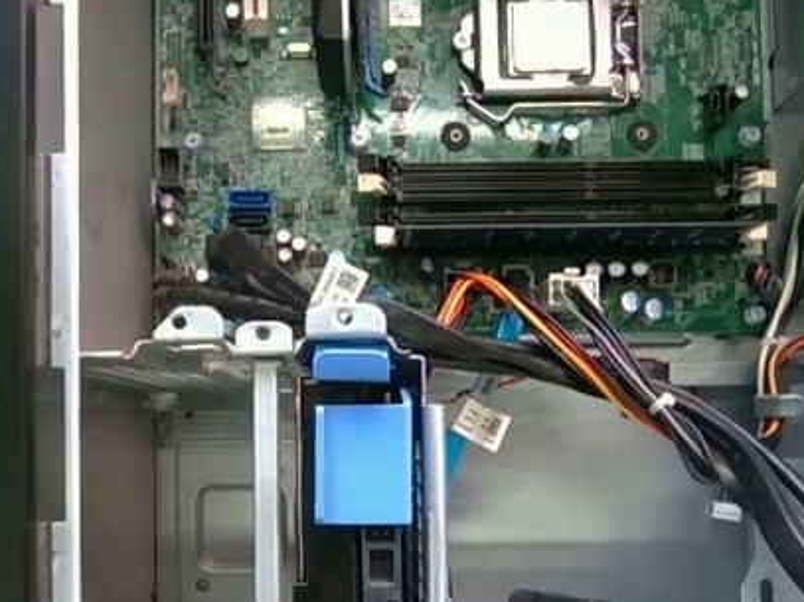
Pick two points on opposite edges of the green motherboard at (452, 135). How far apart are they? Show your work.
Real size ≈ 24.1 cm
Edges: (160, 135), (763, 135)
Size in the image = 763 − 160 = 603 px
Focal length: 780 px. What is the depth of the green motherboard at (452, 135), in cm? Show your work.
Depth = focal length × real size ÷ size in the image = 780 × 24.1 ÷ 603 = 31.2 cm
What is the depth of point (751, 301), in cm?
31.1
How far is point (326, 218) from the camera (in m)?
0.311
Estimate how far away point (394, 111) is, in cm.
31.1
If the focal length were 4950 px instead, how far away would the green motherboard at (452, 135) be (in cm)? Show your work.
Depth = focal length × real size ÷ size in the image = 4950 × 24.1 ÷ 603 = 197.8 cm
